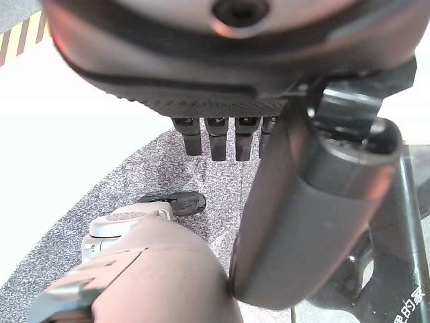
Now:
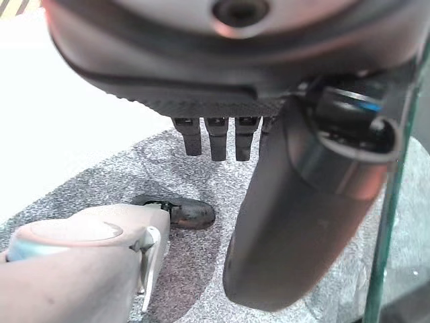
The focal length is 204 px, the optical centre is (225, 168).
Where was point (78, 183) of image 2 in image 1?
[90, 198]
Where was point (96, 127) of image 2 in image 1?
[93, 150]
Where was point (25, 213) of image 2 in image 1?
[54, 230]
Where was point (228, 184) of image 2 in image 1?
[211, 174]
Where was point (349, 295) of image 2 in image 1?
hidden
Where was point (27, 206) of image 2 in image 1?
[54, 224]
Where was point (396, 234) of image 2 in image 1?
hidden
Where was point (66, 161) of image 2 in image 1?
[76, 182]
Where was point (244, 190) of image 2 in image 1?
[225, 175]
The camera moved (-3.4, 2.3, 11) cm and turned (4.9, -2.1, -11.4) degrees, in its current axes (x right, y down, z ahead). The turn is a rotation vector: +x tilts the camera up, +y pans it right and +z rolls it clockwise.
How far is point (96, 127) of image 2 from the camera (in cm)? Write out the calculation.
Same point in image 1: (93, 150)
Lens distortion: small
Without the rotation = (93, 150) rotated by (-4.9, 2.1, 11.4) degrees = (109, 143)
Parallax in y = 143 - 127 = 16 px
Pixels from centre = 143 - 168 = -25 px
Depth = (focal length * move down - pixels from centre * move ahead) / parallax = (204 * 2.3 - (-25) * 11) / 16 = (469.2 - (-275)) / 16 = 744.2 / 16 = 46.5 cm
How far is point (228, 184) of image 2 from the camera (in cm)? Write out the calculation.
Same point in image 1: (211, 174)
Lens distortion: small
Without the rotation = (211, 174) rotated by (-4.9, 2.1, 11.4) degrees = (216, 189)
Parallax in x = 216 - 228 = -12 px
Pixels from centre = 216 - 225 = -9 px
Depth = (focal length * move right - pixels from centre * move ahead) / parallax = (204 * (-3.4) - (-9) * 11) / (-12) = (-693.6 - (-99)) / (-12) = -594.6 / (-12) = 49.6 cm
